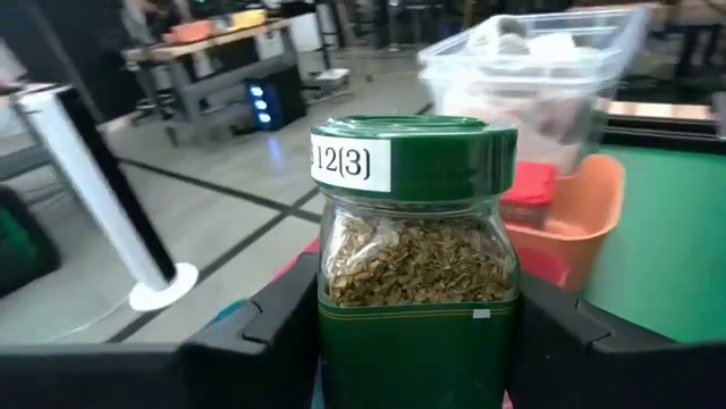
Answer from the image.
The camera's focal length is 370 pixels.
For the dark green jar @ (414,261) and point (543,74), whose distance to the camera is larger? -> I'd go with point (543,74).
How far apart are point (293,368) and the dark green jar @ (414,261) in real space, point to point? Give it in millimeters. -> About 30 mm apart.
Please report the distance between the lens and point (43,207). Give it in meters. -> Estimated at 2.698 m.
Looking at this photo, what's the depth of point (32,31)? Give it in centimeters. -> The depth is 335.3 cm.
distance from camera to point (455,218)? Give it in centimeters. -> About 6.7 cm.
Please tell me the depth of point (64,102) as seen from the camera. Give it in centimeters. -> I'd say 122.7 cm.
